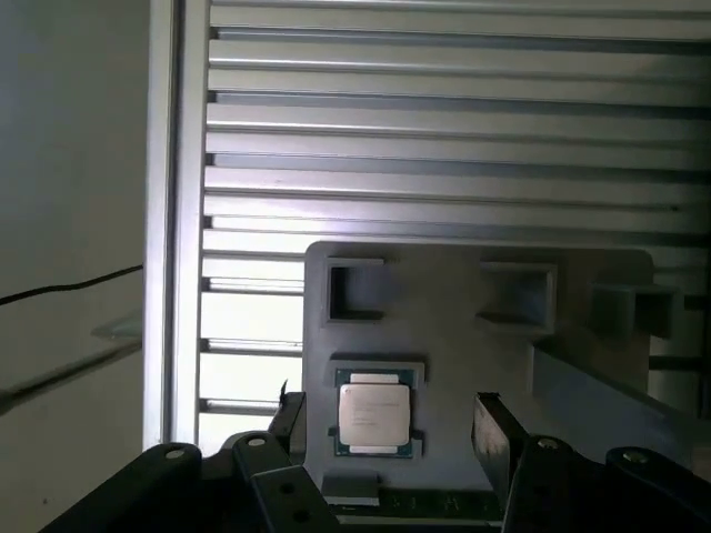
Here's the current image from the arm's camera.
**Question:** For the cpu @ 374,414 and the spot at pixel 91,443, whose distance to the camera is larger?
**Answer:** The spot at pixel 91,443.

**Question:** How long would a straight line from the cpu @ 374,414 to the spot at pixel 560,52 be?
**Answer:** 251 millimetres.

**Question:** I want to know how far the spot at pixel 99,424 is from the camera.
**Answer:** 1152 millimetres.

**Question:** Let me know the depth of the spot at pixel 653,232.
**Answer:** 276 millimetres.

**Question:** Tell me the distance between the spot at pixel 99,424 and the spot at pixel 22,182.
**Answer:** 666 millimetres.

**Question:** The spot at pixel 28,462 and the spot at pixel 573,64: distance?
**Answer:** 1495 millimetres.

